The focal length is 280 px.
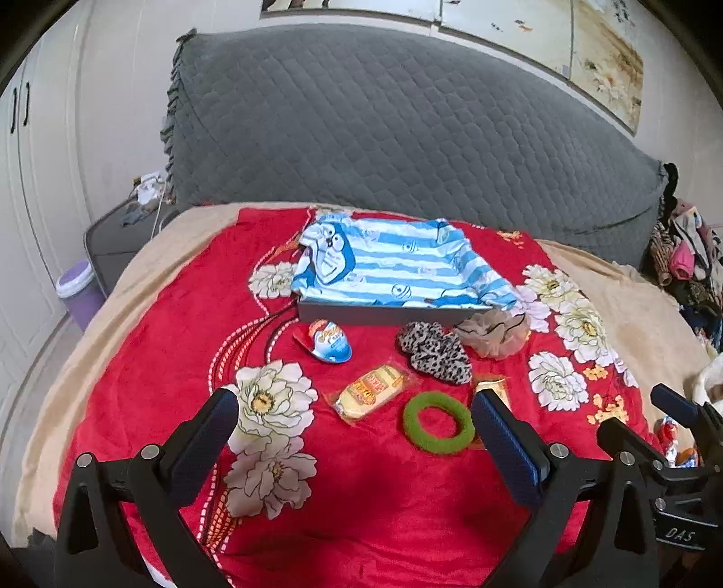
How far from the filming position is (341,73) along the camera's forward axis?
555 mm

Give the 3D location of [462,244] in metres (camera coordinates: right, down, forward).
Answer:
(0.211, -0.132, 0.524)

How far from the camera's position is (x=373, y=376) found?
30.6 centimetres

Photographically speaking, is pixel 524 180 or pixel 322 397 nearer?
pixel 322 397

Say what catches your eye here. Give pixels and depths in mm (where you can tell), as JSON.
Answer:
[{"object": "dark side table", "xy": [118, 235]}, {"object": "green hair ring", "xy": [438, 422]}, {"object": "purple bin", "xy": [79, 290]}, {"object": "leopard scrunchie", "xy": [435, 352], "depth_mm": 329}, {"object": "beige scrunchie", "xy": [495, 334], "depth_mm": 335}, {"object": "blue egg-shaped sweet", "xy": [329, 342], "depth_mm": 335}]

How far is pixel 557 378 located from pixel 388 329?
10.60 inches

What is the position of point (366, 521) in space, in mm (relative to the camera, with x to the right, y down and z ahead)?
(8, 188, 197)

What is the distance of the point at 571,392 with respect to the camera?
0.301 metres

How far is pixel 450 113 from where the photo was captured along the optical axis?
0.617 meters

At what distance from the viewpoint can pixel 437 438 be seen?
0.878 ft

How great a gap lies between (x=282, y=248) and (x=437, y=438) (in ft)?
1.358

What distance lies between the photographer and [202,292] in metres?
0.396

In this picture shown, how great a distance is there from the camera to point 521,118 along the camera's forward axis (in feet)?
1.980

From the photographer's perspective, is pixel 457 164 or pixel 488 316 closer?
pixel 488 316

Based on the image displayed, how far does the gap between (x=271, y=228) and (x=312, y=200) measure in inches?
8.76

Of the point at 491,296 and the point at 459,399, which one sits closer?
the point at 459,399

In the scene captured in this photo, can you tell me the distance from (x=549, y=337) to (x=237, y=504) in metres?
0.484

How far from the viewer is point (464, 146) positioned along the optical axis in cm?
66.9
